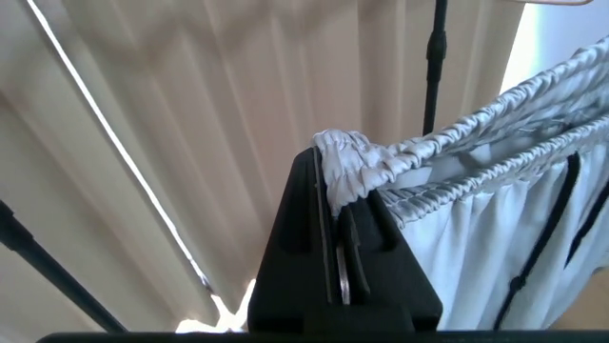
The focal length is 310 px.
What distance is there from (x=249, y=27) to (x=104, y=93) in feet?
0.994

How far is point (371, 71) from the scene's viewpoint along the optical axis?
33.57 inches

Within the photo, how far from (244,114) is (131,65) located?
258mm

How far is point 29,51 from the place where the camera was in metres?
0.473

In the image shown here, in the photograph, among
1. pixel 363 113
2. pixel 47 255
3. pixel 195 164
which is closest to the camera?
pixel 47 255

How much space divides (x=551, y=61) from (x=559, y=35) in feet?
0.276

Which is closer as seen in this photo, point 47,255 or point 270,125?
point 47,255

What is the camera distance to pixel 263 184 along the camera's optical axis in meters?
0.881

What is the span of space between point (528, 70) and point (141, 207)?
53.72 inches

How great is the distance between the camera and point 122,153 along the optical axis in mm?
610

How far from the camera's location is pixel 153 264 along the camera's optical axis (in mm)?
826

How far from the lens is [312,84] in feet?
2.632

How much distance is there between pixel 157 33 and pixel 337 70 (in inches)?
16.70

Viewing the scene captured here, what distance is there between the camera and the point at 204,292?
3.068ft

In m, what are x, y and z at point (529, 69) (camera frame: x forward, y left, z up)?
(1.138, -0.858, 0.377)

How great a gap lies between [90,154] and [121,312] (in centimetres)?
48.3

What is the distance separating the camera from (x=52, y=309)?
75.6 centimetres

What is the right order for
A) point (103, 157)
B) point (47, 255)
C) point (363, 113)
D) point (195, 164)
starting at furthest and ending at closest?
point (363, 113)
point (195, 164)
point (103, 157)
point (47, 255)

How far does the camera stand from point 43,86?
0.509 m

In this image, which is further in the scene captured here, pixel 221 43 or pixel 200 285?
pixel 200 285

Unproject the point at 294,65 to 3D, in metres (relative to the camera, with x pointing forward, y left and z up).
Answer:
(0.731, 0.011, 0.248)

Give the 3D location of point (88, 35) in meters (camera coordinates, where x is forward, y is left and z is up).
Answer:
(0.492, 0.336, 0.215)

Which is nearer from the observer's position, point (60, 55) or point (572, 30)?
point (60, 55)
